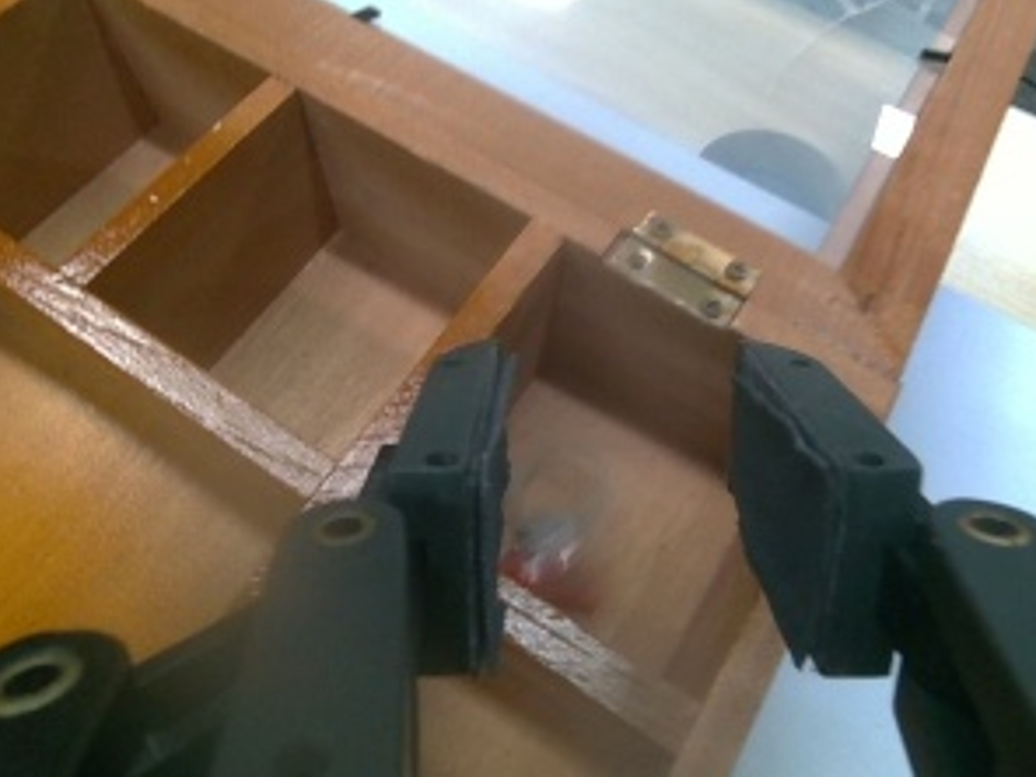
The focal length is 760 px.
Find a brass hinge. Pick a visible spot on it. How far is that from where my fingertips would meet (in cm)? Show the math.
Where the fingertips would meet: at (611, 400), depth: about 11.2 cm
Brass hinge: at (659, 253), depth: about 14.1 cm
Ahead = object depth - fingertip depth = 14.1 - 11.2 = 2.9 cm
Right of the fingertips: about 1.1 cm
Down from the fingertips: about -2.5 cm
Distance = sqrt(ahead^2 + right^2 + down^2) = sqrt(2.9^2 + 1.1^2 + (-2.5)^2) = 4.0 cm
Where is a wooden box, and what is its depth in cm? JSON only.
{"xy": [183, 208], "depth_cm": 14.1}
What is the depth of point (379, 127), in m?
0.15
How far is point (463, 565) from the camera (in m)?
0.07
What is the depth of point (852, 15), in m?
0.21
